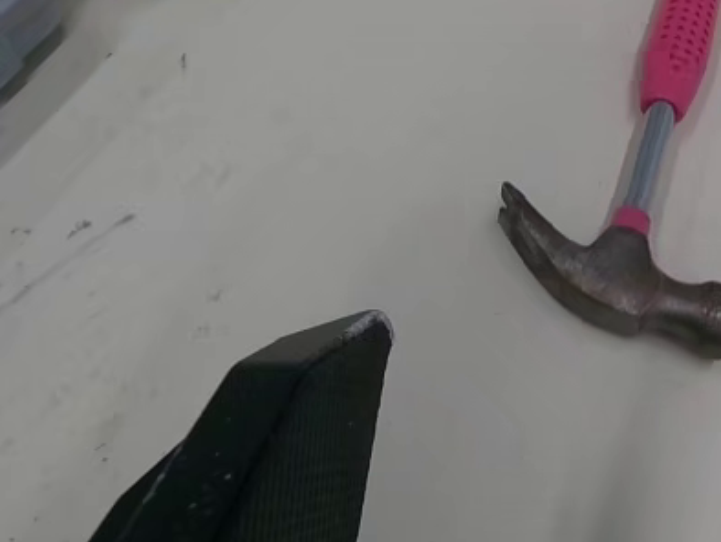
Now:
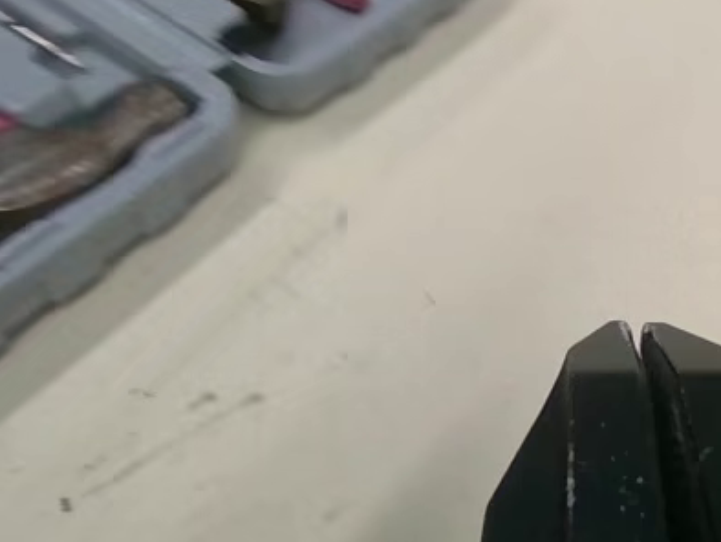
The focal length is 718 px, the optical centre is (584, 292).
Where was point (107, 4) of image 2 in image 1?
out of view
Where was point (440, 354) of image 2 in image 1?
[293, 157]
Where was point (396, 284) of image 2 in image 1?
[242, 106]
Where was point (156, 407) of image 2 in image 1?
[38, 239]
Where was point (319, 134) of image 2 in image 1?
out of view
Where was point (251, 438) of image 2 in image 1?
[131, 250]
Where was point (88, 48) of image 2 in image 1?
out of view
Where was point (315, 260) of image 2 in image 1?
[162, 98]
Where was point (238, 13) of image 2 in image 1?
out of view
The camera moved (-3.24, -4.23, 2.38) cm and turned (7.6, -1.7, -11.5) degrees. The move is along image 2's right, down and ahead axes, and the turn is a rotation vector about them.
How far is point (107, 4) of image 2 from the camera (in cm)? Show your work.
Same point in image 1: out of view, so can't triangulate
Estimated depth ≈ 19.6 cm
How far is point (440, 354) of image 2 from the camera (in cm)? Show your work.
Same point in image 1: (293, 157)
Lens distortion: small
Without the rotation = (293, 157) rotated by (-7.6, 1.7, 11.5) degrees = (345, 203)
Shift in y = 203 − 354 = -151 px
Pixels from centre = 203 − 292 = -89 px
Depth = (focal length × move down − pixels from centre × move ahead) ÷ shift = (718 × (-4.23) − (-89) × 2.38) ÷ (-151) = (-3037.14 − (-211.82)) ÷ (-151) = -2825.32 ÷ (-151) = 18.7 cm
